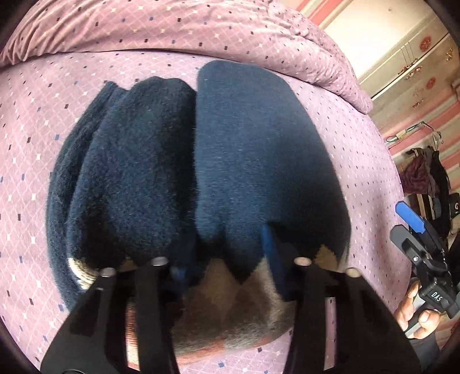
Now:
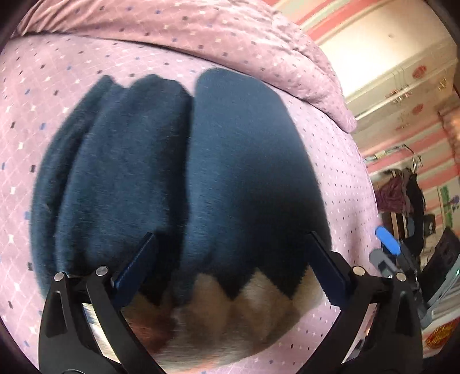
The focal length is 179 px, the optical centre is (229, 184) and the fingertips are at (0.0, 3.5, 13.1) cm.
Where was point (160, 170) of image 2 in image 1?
[165, 158]
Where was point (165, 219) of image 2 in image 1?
[173, 204]
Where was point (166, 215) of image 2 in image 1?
[173, 199]
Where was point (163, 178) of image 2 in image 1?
[169, 165]
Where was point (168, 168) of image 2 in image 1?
[173, 156]
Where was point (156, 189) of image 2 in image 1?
[163, 176]
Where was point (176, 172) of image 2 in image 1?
[182, 160]
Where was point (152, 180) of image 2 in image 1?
[158, 167]
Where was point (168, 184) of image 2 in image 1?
[175, 171]
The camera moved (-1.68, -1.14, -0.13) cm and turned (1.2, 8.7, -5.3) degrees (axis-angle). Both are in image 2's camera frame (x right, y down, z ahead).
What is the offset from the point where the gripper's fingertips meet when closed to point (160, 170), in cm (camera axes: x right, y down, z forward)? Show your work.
In image 1: (165, 158)
Lens distortion: small
With the camera's turn undone = (165, 158) rotated by (-1.2, -8.7, 5.3) degrees = (135, 153)
Shift in x = 135 - 160 = -25 px
Pixels from centre = 135 - 229 = -94 px
Depth = (focal length * move right - pixels from centre * move ahead) / shift = (179 * (-1.68) - (-94) * (-0.13)) / (-25) = (-300.72 - 12.22) / (-25) = -312.94 / (-25) = 12.5 cm
Right of the camera ≈ -5.1 cm
Down from the camera ≈ -1.0 cm
Offset = (right, down, depth) - fingertips = (-5.1, -1.0, 12.5) - (0.0, 3.5, 13.1) = (-5.1, -4.5, -0.6) cm
Is that point where the fingertips would close? no
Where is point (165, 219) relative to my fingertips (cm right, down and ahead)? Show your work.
In image 1: (173, 204)
Lens distortion: small
With the camera's turn undone = (173, 204) rotated by (-1.2, -8.7, 5.3) degrees = (139, 202)
Shift in x = 139 - 165 = -26 px
Pixels from centre = 139 - 229 = -90 px
Depth = (focal length * move right - pixels from centre * move ahead) / shift = (179 * (-1.68) - (-90) * (-0.13)) / (-26) = (-300.72 - 11.7) / (-26) = -312.42 / (-26) = 12.0 cm
Right of the camera ≈ -4.6 cm
Down from the camera ≈ 2.5 cm
Offset = (right, down, depth) - fingertips = (-4.6, 2.5, 12.0) - (0.0, 3.5, 13.1) = (-4.6, -1.0, -1.1) cm
Is that point where the fingertips would close? maybe
